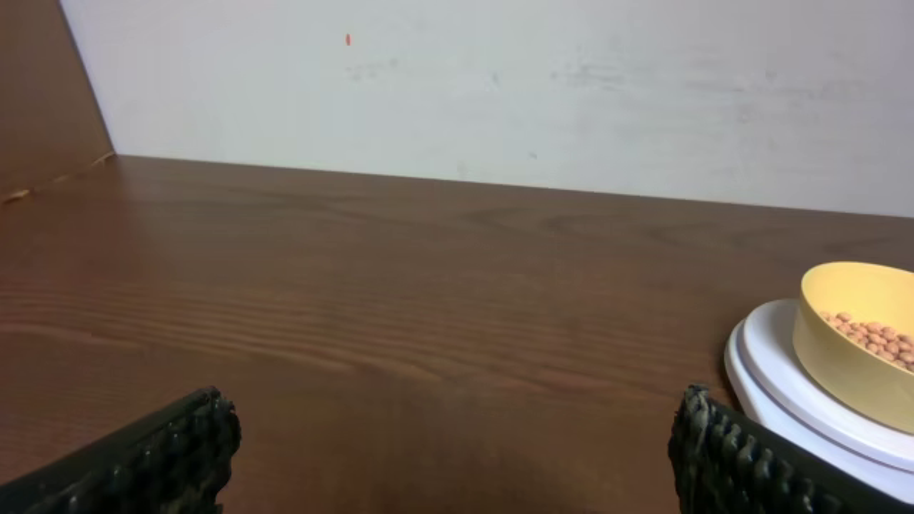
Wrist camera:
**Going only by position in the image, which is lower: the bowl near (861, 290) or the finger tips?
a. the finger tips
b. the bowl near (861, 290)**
a.

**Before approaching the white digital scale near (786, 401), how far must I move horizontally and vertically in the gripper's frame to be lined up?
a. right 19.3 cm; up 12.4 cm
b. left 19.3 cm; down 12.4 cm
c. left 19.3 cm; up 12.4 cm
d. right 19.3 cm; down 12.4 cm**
d.

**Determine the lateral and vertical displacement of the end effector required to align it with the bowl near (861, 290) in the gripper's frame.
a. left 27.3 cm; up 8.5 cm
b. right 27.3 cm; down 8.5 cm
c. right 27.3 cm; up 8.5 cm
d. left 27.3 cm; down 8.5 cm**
b.

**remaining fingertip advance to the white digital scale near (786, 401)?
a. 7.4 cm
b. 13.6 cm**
b.

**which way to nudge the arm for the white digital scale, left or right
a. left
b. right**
b.

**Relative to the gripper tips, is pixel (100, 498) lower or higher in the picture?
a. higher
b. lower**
b.

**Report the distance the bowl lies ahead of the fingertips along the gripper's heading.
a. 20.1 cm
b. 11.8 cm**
a.

